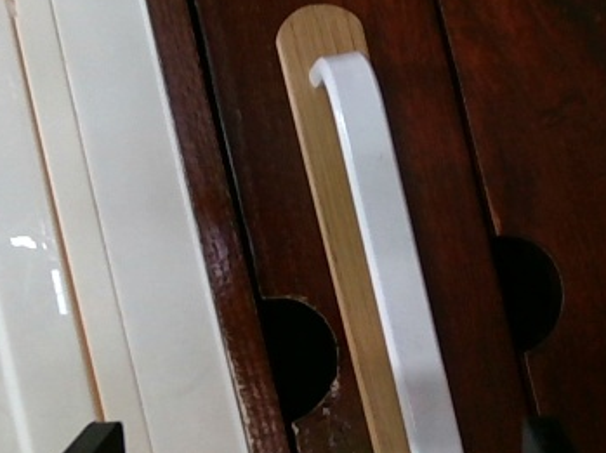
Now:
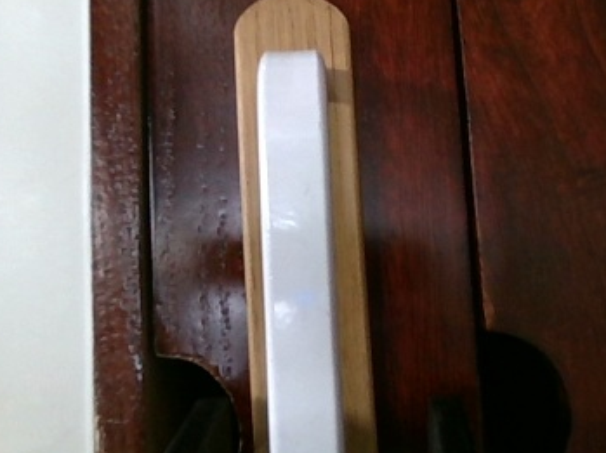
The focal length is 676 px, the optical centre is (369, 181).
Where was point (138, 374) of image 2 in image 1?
[253, 314]
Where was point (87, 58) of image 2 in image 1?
[160, 78]
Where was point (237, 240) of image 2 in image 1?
[308, 202]
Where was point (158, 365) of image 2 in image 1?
[265, 305]
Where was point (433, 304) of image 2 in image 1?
[457, 224]
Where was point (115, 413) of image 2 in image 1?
[242, 346]
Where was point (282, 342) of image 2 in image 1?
[380, 265]
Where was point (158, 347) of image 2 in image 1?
[263, 292]
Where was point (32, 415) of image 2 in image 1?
[176, 361]
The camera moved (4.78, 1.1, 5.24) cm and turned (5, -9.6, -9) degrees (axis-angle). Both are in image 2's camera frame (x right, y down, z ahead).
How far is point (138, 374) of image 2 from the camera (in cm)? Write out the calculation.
Same point in image 1: (253, 314)
Lens distortion: small
Without the rotation = (253, 314) rotated by (-5, 9.6, 9) degrees = (342, 362)
Disparity in x = 342 - 138 = 204 px
Pixels from centre = 342 - 369 = -27 px
Depth = (focal length * move right - pixels from centre * move ahead) / disparity = (676 * 4.78 - (-27) * 5.24) / 204 = (3231.28 - (-141.48)) / 204 = 3372.76 / 204 = 16.5 cm
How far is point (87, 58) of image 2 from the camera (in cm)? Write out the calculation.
Same point in image 1: (160, 78)
Lens distortion: small
Without the rotation = (160, 78) rotated by (-5, 9.6, 9) degrees = (293, 119)
Disparity in x = 293 - 87 = 206 px
Pixels from centre = 293 - 369 = -76 px
Depth = (focal length * move right - pixels from centre * move ahead) / disparity = (676 * 4.78 - (-76) * 5.24) / 206 = (3231.28 - (-398.24)) / 206 = 3629.52 / 206 = 17.6 cm
